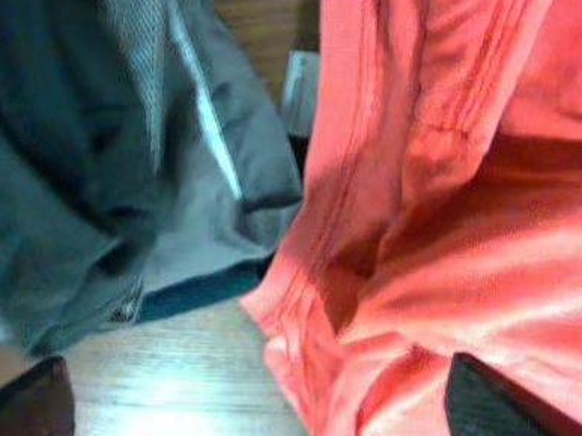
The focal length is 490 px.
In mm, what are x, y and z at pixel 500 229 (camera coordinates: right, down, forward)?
(67, 4, 160)

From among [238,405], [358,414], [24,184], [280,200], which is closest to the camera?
[24,184]

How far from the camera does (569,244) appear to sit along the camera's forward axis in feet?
0.528

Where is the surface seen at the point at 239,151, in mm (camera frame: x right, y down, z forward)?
(-20, -26, 187)

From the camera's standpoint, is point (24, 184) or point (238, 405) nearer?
point (24, 184)

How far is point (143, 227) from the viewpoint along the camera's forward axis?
0.522 feet

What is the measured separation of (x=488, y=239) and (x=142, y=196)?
0.369 ft

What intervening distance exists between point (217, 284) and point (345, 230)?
2.30 inches

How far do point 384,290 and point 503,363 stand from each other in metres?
0.075

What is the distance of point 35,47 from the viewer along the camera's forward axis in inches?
5.71

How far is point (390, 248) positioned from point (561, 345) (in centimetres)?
6.9

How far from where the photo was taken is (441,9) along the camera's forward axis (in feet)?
0.537

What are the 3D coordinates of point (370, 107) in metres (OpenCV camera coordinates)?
(0.031, -0.043, 0.190)

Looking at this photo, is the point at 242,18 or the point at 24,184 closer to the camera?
the point at 24,184

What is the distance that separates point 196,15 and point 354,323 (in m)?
0.123

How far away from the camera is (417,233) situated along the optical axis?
17.4cm

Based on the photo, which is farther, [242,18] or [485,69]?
[242,18]

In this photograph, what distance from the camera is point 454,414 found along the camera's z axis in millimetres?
94

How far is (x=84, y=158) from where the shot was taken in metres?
0.152

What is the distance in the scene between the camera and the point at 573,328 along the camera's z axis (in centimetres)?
17.6

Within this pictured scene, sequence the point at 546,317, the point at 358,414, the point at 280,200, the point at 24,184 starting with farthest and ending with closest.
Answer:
the point at 358,414, the point at 280,200, the point at 546,317, the point at 24,184

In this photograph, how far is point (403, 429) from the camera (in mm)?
239

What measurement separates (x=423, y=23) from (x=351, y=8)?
0.090ft
